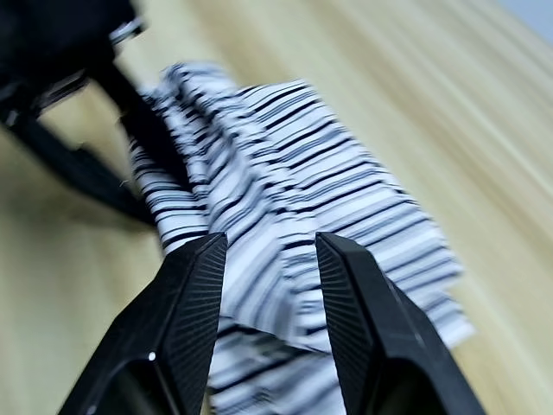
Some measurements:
Input: Distance of pixel (280,111) from the lens? Tell me briefly.
Output: About 0.231 meters from the camera.
Input: I need to know which of pixel (165,217) and pixel (206,375) is farther from the camera. Tell me briefly.
Output: It's pixel (165,217).
Input: depth from camera for pixel (147,205)
Tell me briefly.
Output: Somewhere near 0.178 meters.
